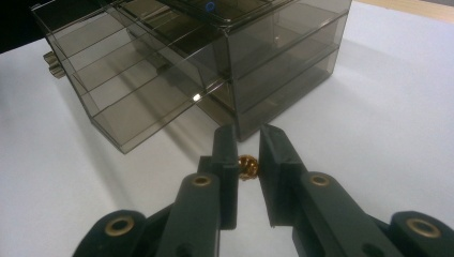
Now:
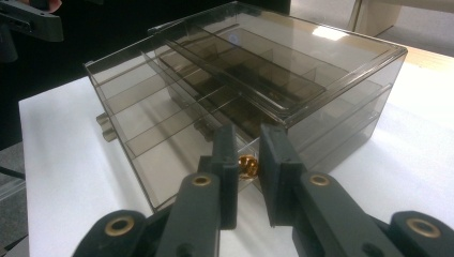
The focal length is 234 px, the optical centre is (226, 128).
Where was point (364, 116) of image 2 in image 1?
[320, 44]
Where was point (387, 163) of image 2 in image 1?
[346, 95]
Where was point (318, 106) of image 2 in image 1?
[261, 18]
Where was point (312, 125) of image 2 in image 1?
[258, 41]
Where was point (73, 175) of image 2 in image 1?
[35, 127]
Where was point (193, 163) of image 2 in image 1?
[157, 108]
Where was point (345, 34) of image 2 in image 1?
out of view
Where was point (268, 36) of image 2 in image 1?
out of view
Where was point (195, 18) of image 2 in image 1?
out of view
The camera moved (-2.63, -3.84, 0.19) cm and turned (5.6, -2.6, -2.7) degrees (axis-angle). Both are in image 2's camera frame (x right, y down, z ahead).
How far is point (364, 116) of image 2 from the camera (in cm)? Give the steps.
Same point in image 1: (320, 44)
Lens distortion: small
Corrected for the turn = (320, 44) rotated by (-5.6, 2.6, 2.7) degrees = (333, 72)
Disparity in y = 72 − 116 = -44 px
Pixels from centre = 72 − 128 = -56 px
Depth = (focal length × move down − pixels from centre × move ahead) ÷ disparity = (234 × (-3.84) − (-56) × 0.19) ÷ (-44) = (-898.56 − (-10.64)) ÷ (-44) = -887.92 ÷ (-44) = 20.2 cm
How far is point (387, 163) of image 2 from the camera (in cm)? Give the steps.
Same point in image 1: (346, 95)
Lens distortion: small
Corrected for the turn = (346, 95) rotated by (-5.6, 2.6, 2.7) degrees = (360, 124)
Disparity in y = 124 − 163 = -39 px
Pixels from centre = 124 − 128 = -4 px
Depth = (focal length × move down − pixels from centre × move ahead) ÷ disparity = (234 × (-3.84) − (-4) × 0.19) ÷ (-39) = (-898.56 − (-0.76)) ÷ (-39) = -897.8 ÷ (-39) = 23.0 cm
